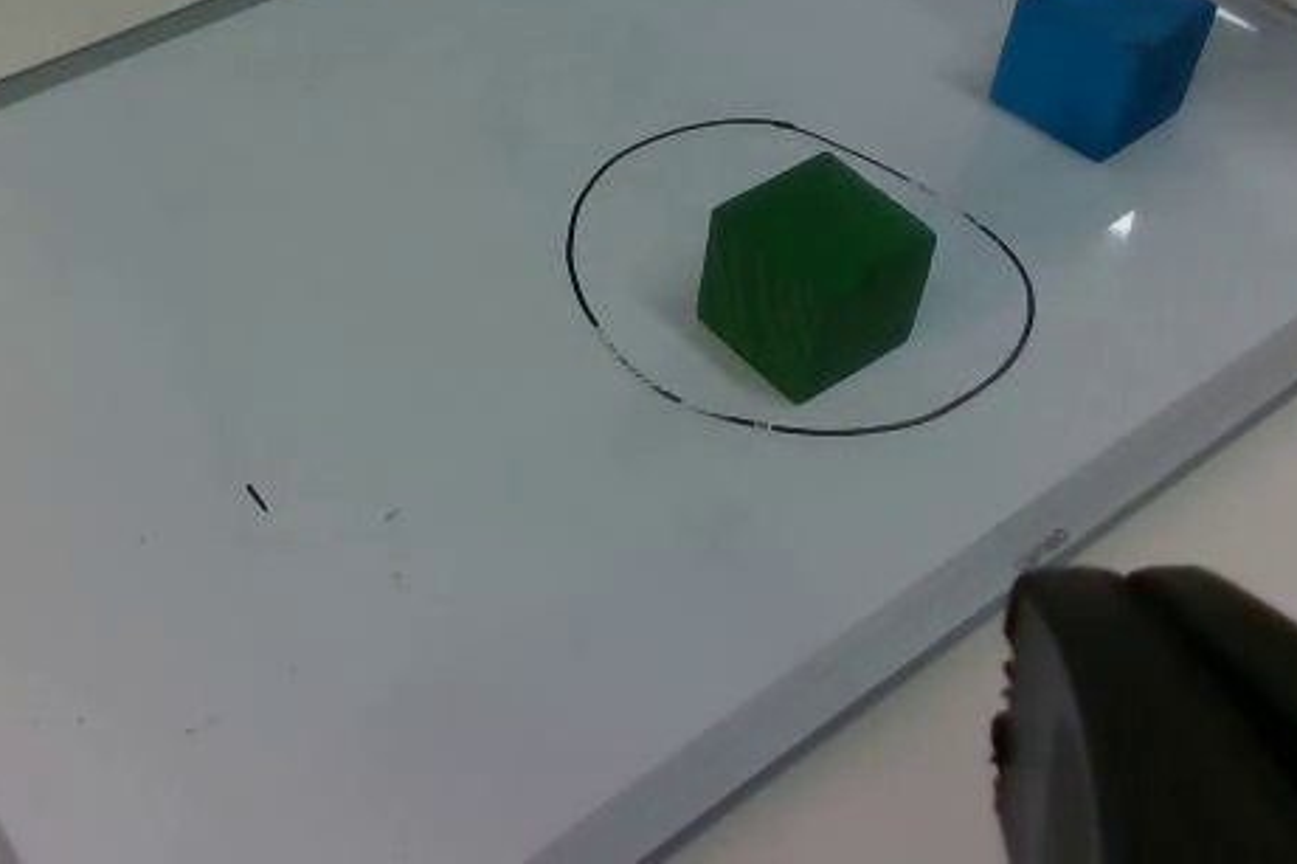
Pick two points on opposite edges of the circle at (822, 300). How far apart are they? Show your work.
True size ≈ 15.3 cm
Edges: (577, 195), (1001, 377)
Size in the image = √((1001 − 577)² + (377 − 195)²) = 461 px
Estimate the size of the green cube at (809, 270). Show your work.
True size ≈ 7.0 cm
Edges: (730, 201), (895, 345)
Size in the image = √((895 − 730)² + (345 − 201)²) = 219 px
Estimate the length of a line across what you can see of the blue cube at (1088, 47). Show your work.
True size ≈ 6.9 cm
Edges: (1016, 10), (1184, 97)
Size in the image = √((1184 − 1016)² + (97 − 10)²) = 189 px
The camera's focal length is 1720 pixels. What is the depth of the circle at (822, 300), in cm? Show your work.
Distance from the camera = focal length × true size / size in the image = 1720 × 15.3 / 461 = 57.1 cm
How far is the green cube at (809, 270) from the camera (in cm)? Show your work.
Distance from the camera = focal length × true size / size in the image = 1720 × 7.0 / 219 = 55.0 cm
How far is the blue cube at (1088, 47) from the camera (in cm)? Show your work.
Distance from the camera = focal length × true size / size in the image = 1720 × 6.9 / 189 = 62.8 cm
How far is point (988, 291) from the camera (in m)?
0.564
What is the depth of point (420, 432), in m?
0.524
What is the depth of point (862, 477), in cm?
50.8
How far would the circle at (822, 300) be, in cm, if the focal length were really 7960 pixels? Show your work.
Distance from the camera = focal length × true size / size in the image = 7960 × 15.3 / 461 = 264.2 cm
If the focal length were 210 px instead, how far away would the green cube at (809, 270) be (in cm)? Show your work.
Distance from the camera = focal length × true size / size in the image = 210 × 7.0 / 219 = 6.7 cm
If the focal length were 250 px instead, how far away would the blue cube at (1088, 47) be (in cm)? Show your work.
Distance from the camera = focal length × true size / size in the image = 250 × 6.9 / 189 = 9.1 cm
